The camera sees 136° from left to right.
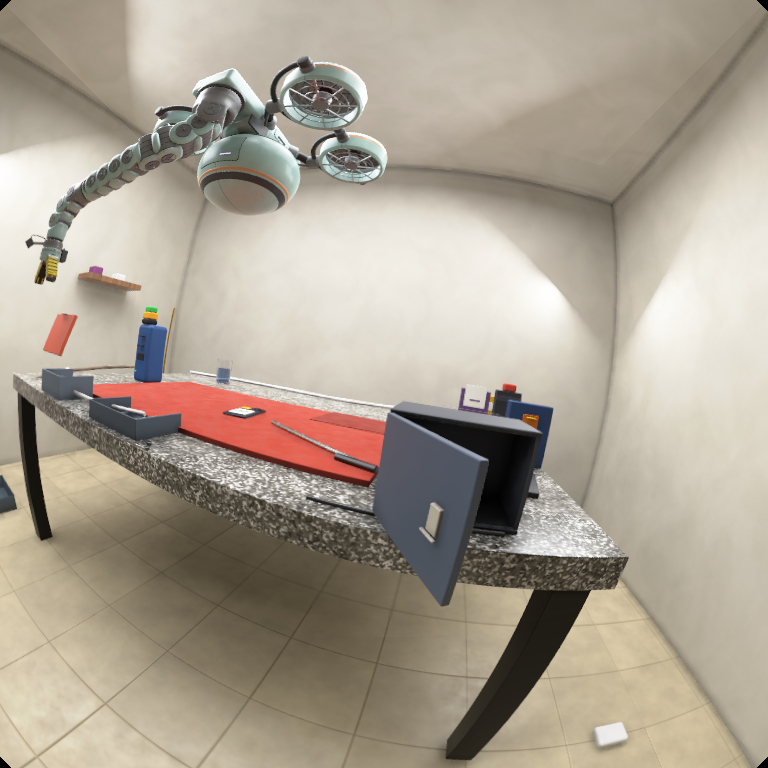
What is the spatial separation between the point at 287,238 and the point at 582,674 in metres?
3.141

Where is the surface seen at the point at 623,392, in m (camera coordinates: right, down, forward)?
(1.573, 0.056, 1.715)

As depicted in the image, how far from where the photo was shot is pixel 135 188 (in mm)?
1689

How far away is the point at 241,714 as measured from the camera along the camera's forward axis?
46.2cm

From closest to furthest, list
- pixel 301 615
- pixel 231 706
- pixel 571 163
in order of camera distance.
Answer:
1. pixel 231 706
2. pixel 301 615
3. pixel 571 163

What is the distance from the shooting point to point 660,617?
2.575 ft

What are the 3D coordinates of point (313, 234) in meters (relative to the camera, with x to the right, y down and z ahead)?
(-0.552, -1.170, 2.300)

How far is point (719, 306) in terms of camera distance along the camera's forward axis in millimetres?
836

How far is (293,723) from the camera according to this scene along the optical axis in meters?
0.480

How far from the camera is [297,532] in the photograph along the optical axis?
41.9 centimetres

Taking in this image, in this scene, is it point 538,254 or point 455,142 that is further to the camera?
point 538,254

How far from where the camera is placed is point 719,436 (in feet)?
2.616

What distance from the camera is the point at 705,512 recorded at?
0.776 metres

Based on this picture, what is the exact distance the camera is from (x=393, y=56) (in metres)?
1.044

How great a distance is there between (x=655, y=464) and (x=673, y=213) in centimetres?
140.2

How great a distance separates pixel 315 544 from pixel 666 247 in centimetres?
215.4

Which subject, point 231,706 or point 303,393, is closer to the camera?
point 231,706

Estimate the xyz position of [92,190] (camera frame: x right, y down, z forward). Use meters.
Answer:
(-0.769, -0.511, 0.489)

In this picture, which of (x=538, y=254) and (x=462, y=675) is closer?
(x=462, y=675)

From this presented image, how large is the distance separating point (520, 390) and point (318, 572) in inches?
65.36

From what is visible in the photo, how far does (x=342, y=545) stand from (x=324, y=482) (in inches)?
6.06

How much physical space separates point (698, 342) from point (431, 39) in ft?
6.306

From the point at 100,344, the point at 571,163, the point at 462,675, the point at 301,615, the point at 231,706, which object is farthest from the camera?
the point at 100,344
